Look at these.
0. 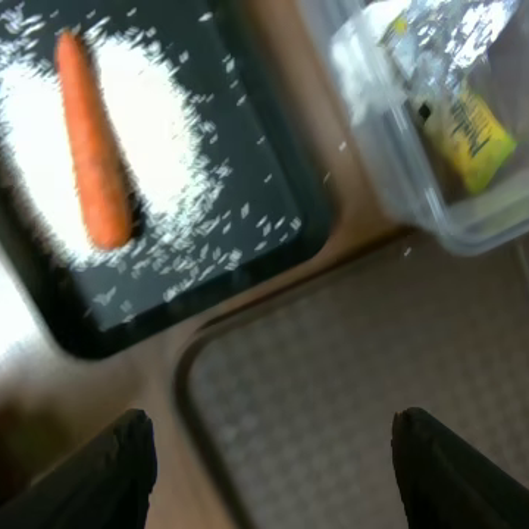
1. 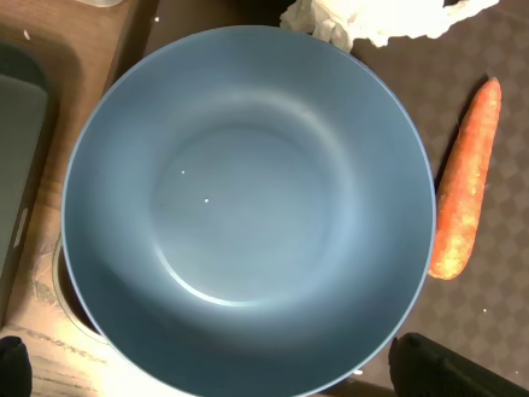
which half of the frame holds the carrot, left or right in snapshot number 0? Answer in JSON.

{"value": "left"}

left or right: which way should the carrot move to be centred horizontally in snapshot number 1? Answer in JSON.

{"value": "left"}

